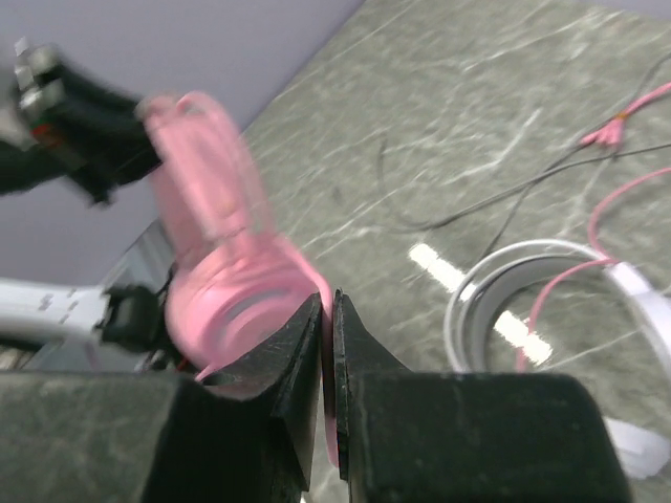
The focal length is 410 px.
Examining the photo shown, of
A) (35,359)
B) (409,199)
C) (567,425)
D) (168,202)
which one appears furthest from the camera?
(35,359)

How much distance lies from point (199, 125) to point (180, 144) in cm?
1.8

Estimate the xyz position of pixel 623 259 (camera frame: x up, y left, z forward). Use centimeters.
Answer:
(-1.0, -28.6, 41.7)

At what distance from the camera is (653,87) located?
1.549 ft

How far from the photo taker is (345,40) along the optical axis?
0.79m

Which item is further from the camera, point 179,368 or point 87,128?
point 179,368

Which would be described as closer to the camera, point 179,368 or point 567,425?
point 567,425

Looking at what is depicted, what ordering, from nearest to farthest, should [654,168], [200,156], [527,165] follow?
[200,156]
[654,168]
[527,165]

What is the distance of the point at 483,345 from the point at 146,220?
2.288 feet

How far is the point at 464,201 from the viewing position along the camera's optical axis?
0.53 meters

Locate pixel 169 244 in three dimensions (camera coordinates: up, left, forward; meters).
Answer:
(0.009, 0.334, 0.790)

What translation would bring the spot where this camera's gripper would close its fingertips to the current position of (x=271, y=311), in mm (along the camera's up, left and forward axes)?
(-23, 43, 127)

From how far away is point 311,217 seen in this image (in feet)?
2.12

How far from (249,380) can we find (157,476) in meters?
0.04

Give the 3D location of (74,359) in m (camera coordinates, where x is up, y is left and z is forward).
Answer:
(-0.213, 0.516, 0.784)

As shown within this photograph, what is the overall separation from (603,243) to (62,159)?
0.49m

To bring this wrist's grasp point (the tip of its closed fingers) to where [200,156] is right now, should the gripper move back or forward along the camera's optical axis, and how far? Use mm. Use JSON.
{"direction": "forward", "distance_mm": 122}

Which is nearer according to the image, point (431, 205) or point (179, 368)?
point (431, 205)

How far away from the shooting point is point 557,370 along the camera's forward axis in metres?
0.41

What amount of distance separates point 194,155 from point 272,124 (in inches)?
21.74

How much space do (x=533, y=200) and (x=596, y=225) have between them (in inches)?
2.88

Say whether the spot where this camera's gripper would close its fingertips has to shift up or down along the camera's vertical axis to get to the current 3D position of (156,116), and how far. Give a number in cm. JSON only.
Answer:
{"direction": "up", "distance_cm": 11.5}

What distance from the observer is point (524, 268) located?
42.1cm

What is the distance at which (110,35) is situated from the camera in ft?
2.06

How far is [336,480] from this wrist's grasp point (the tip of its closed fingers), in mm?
92

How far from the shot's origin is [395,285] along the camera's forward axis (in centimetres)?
52.7

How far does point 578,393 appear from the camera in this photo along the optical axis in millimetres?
34
